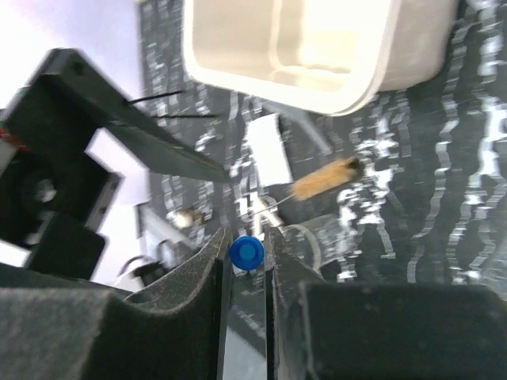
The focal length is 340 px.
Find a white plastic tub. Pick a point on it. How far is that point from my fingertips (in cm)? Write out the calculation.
Where the fingertips would meet: at (247, 234), depth ≈ 14.9 cm
White plastic tub: at (310, 55), depth ≈ 39.6 cm
Ahead = object depth - fingertip depth = 39.6 - 14.9 = 24.7 cm
Right of the fingertips ≈ 6.0 cm
Down from the fingertips ≈ -17.8 cm
Straight-line distance = √(ahead² + right² + down²) = √(24.7² + 6.0² + (-17.8)²) = 31.0 cm
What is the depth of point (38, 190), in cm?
19.9
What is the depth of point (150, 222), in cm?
87.3
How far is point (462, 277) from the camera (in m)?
0.316
